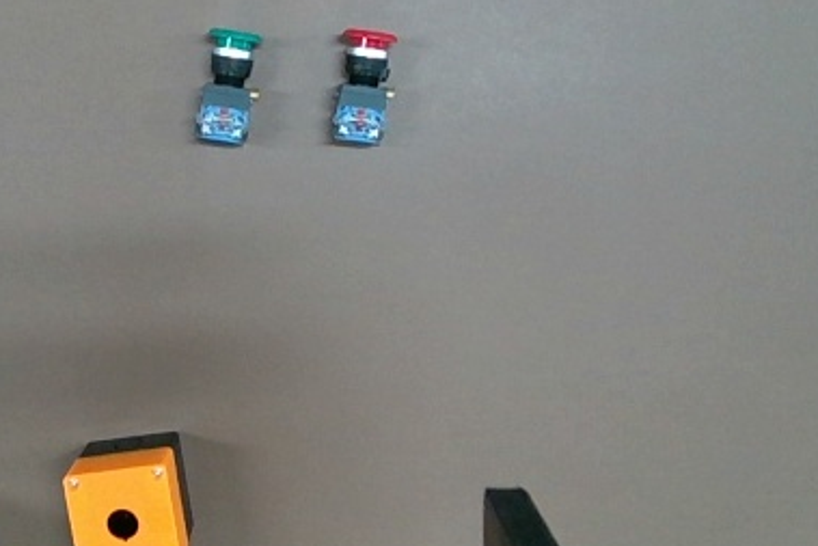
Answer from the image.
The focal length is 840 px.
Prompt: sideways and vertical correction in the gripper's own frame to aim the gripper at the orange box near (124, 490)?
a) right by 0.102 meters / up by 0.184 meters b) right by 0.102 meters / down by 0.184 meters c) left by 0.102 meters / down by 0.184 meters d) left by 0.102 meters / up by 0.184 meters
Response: c

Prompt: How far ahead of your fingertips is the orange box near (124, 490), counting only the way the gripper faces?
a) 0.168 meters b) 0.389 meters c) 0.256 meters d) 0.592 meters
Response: b

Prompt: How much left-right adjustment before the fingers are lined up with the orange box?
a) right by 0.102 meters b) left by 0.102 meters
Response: b

